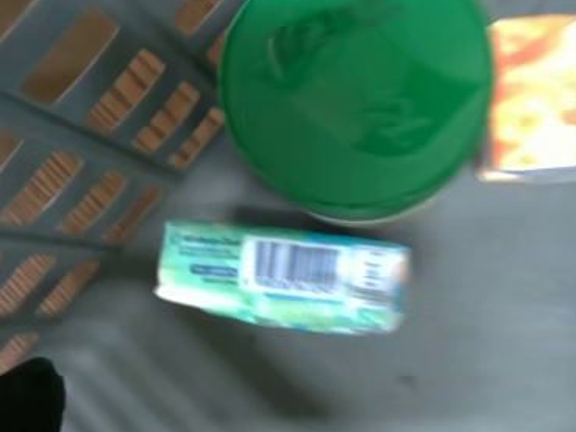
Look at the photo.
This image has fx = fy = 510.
**Measure how far pixel (x=462, y=340) and pixel (x=205, y=421) are from each other. In millimeters, please. Roughly is fine.**
107 mm.

**Measure how far pixel (x=362, y=194) and pixel (x=292, y=117) are from each other. In millimeters, please. Roughly is fine.**
25 mm.

**Measure how far pixel (x=564, y=153) and pixel (x=248, y=400) are from each other. In millimeters, please. Roughly is fine.**
149 mm.

**For pixel (x=248, y=400) and pixel (x=362, y=194), which is farther from the camera?**
Pixel (x=248, y=400).

**which of pixel (x=292, y=117) and pixel (x=462, y=340) does the camera see from farther away**
Pixel (x=462, y=340).

**Which is nearer in depth, pixel (x=205, y=421) or pixel (x=564, y=153)?**
Pixel (x=564, y=153).

